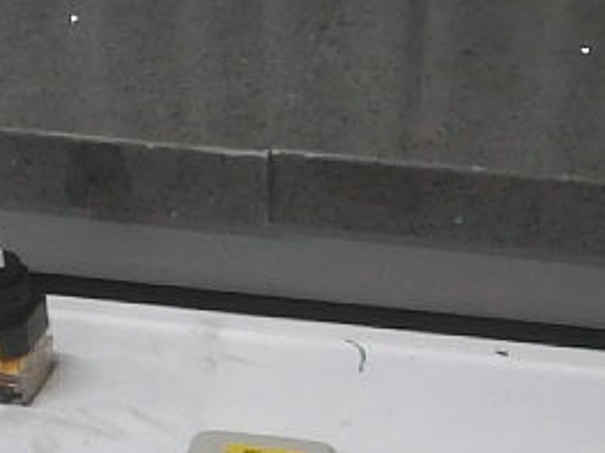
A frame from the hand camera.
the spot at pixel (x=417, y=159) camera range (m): 0.52
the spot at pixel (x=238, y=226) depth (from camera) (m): 0.56
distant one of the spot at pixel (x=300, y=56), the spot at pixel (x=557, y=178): spot at pixel (x=300, y=56)
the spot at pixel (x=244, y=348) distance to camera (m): 0.55
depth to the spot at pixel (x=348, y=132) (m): 0.54
